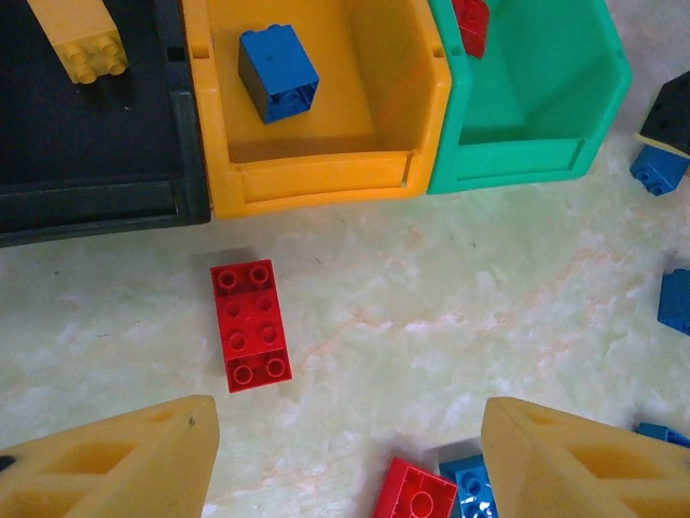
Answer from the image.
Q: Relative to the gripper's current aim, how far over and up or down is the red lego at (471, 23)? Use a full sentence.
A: Pointing the fingers straight at the red lego at (471, 23) calls for a shift of 3.3 inches right and 2.9 inches up.
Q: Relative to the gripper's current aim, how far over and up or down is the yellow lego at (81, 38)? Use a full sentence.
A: Pointing the fingers straight at the yellow lego at (81, 38) calls for a shift of 5.3 inches left and 2.6 inches up.
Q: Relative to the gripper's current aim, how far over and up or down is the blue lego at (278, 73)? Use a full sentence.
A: Pointing the fingers straight at the blue lego at (278, 73) calls for a shift of 1.6 inches left and 1.9 inches up.
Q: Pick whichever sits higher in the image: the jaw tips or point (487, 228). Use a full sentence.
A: Point (487, 228) is higher in the image.
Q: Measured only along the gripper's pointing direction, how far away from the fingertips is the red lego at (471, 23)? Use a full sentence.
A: Depth-wise, along the approach, the red lego at (471, 23) lies in front of the fingers by 10.8 inches.
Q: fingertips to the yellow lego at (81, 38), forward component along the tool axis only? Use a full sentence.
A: Along where the gripper points, the separation between its tips and the yellow lego at (81, 38) is 6.5 inches.
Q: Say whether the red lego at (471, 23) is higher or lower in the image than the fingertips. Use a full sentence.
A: In the image, the red lego at (471, 23) appears higher than the fingertips.
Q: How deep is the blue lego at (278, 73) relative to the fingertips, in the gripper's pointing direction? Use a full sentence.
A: In the gripper's forward direction, the gap from the tips to the blue lego at (278, 73) measures 7.2 inches.
